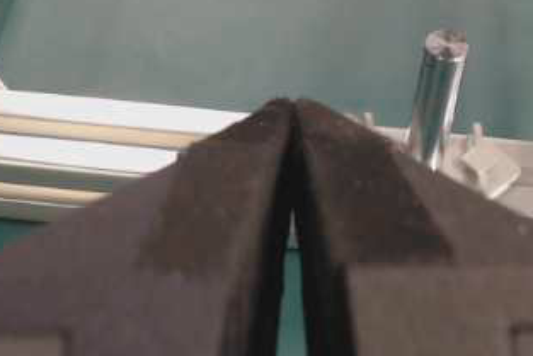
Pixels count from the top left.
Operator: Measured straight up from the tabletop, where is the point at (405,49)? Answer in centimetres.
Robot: 0.0 centimetres
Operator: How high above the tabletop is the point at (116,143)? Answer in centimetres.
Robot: 1.9 centimetres
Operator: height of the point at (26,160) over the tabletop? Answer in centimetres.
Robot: 2.5 centimetres
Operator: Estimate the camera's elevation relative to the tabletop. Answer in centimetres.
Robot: 28.5 centimetres
